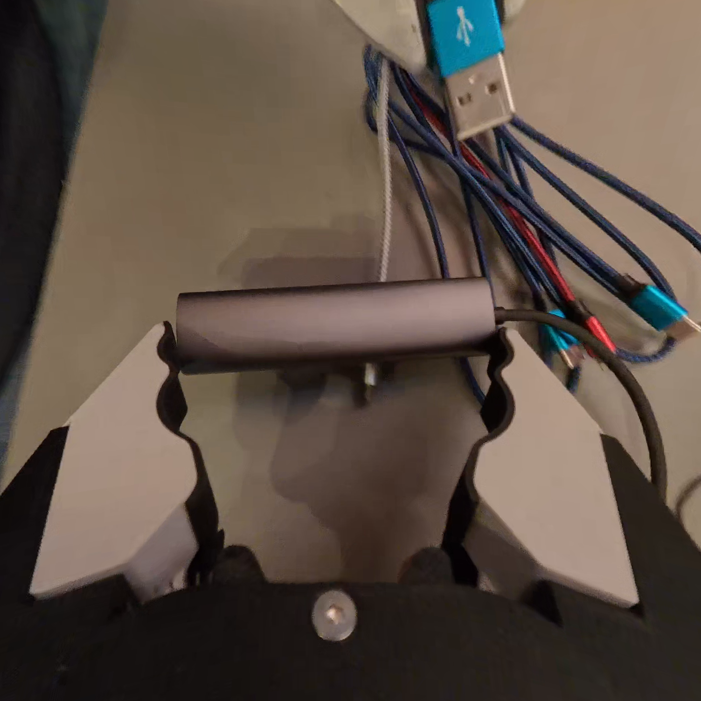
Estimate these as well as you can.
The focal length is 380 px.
Compute the depth of point [398, 148] in camera coordinates.
177 mm
Report the depth value at the dark grey hub @ [334, 321].
128 mm
What distance is point [539, 182] from the camera at?
173 mm
depth from camera for the plug @ [464, 32]
81 mm
Is point [664, 22] more than 400 mm from where the picture was taken? Reply YES or NO.
NO
How far is point [147, 99] from where the picture was taken?
209 mm
Tell me the distance from the viewpoint to point [189, 515].
66 mm
How far back from the lens is point [271, 399]?
164 mm
